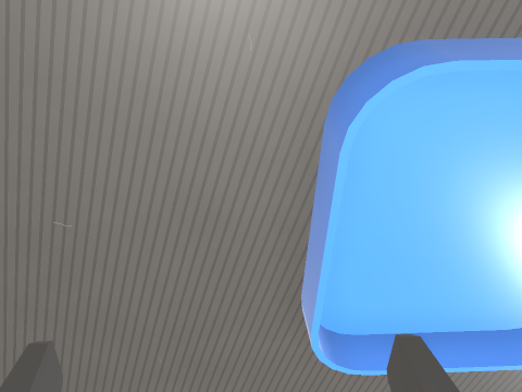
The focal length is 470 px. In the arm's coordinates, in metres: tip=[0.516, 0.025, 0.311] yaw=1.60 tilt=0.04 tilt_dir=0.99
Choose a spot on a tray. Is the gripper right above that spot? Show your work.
Tray: pixel (441, 208)
Spot straight below the gripper: (203, 23)
Error right in the image: about 0.200 m
Error up in the image: about -0.161 m
Image right, in the arm's axes = (cos(yaw), sin(yaw)) = (cos(1.60), sin(1.60)) = (-0.029, 1.000)
Image up, in the arm's axes = (-sin(yaw), cos(yaw)) = (-1.000, -0.029)
Move = error right * image right + error up * image up = 0.200 * (-0.029, 1.000) + (-0.161) * (-1.000, -0.029) = (0.155, 0.205) m
Goal = tip + move = (0.516, 0.025) + (0.155, 0.205) = (0.671, 0.230) m
Distance to move = sqrt(0.155^2 + 0.205^2) = 0.257 m
Lined up (within 0.02 m)? 0.257 >= 0.02, so no
